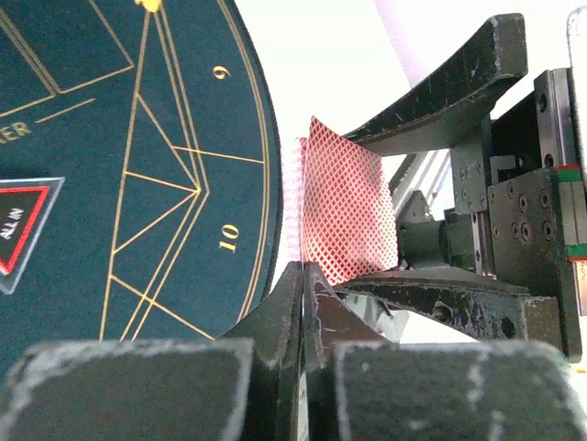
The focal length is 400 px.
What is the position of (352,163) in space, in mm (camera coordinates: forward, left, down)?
(192, -29, -28)

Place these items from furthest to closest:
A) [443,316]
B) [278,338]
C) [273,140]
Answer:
[273,140] > [443,316] > [278,338]

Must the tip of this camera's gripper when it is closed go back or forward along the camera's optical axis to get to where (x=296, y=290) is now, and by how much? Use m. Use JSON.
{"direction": "back", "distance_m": 0.039}

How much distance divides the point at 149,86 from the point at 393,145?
0.204 metres

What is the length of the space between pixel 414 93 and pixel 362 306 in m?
0.334

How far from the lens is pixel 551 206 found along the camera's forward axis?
11.7 cm

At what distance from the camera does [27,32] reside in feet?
0.821

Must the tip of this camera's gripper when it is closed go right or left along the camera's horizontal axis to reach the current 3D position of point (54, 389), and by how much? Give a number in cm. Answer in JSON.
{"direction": "left", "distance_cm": 2.3}

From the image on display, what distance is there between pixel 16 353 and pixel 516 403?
0.265 metres

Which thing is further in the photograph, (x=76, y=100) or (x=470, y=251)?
(x=470, y=251)

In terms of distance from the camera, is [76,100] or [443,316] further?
[76,100]

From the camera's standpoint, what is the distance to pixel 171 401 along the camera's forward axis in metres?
0.031

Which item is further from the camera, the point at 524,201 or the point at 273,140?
the point at 273,140

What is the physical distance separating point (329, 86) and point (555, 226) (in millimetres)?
400

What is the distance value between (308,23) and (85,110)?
29.8 centimetres

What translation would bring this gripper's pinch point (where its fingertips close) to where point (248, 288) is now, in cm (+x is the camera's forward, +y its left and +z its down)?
(19.4, 4.2, 4.0)

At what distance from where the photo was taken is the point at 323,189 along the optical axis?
0.571ft

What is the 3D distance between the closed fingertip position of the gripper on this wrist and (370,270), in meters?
0.060

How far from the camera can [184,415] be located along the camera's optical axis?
0.031 meters

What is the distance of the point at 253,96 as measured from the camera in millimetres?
376

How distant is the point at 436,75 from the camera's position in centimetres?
15.4

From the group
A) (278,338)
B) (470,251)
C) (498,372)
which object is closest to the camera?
(498,372)

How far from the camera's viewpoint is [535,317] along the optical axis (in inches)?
4.61

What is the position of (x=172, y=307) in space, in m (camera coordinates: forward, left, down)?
(0.292, 0.088, 0.063)

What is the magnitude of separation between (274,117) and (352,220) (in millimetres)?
234

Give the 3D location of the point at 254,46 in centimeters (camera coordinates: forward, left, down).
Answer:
(39.4, 3.8, -17.4)

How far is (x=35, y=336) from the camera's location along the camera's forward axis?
23.1cm
